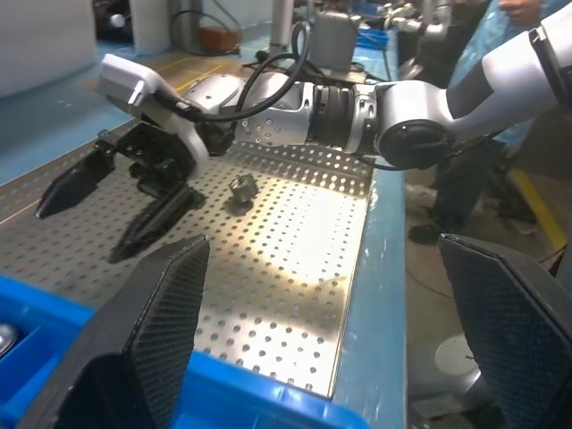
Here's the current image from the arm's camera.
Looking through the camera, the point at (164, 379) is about 7.0cm away.
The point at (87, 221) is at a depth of 40.5cm.
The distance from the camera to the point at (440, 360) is 43.8cm.
